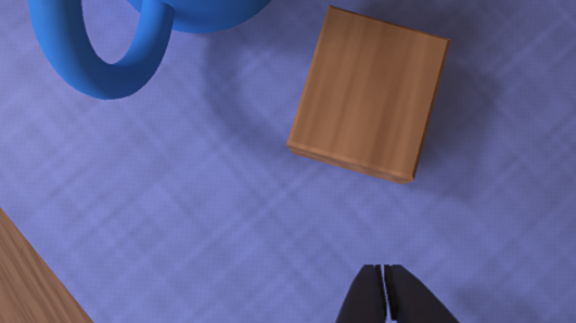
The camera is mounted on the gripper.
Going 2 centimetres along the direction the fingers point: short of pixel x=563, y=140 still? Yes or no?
Yes
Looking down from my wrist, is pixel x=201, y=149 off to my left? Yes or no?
Yes
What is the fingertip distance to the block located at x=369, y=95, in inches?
Looks like 2.1 inches.
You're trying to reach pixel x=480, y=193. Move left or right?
I'd say right.
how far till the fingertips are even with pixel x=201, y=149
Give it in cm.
3.9 centimetres forward.
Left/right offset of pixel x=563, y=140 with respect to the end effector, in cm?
It comes to 7.0 centimetres to the right.
